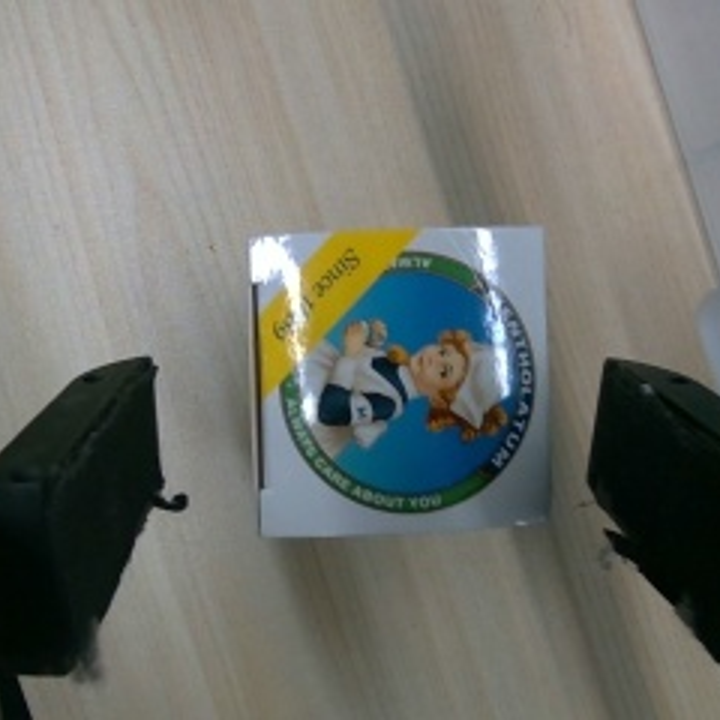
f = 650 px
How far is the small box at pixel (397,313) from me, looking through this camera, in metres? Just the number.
0.113
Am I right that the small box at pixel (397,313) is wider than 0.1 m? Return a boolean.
false
